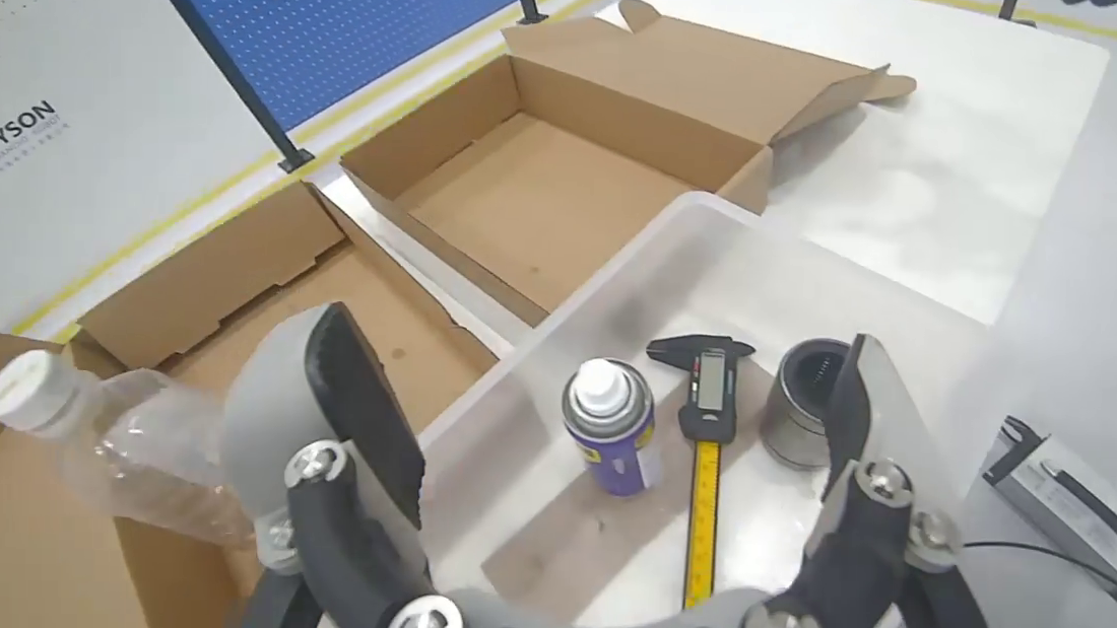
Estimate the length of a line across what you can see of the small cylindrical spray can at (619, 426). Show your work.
Actual size ~ 4.0 cm
Endpoints: (567, 430), (654, 425)
Size in the image = sqrt((654 - 567)**2 + (430 - 425)**2) = 87 px
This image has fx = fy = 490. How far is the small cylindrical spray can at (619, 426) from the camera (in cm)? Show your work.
Distance from the camera = focal length * actual size / size in the image = 490 * 4.0 / 87 = 22.5 cm
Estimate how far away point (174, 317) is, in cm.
38.8
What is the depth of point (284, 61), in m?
1.96
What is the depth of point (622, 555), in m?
0.27
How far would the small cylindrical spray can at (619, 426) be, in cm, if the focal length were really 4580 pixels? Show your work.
Distance from the camera = focal length * actual size / size in the image = 4580 * 4.0 / 87 = 210.6 cm
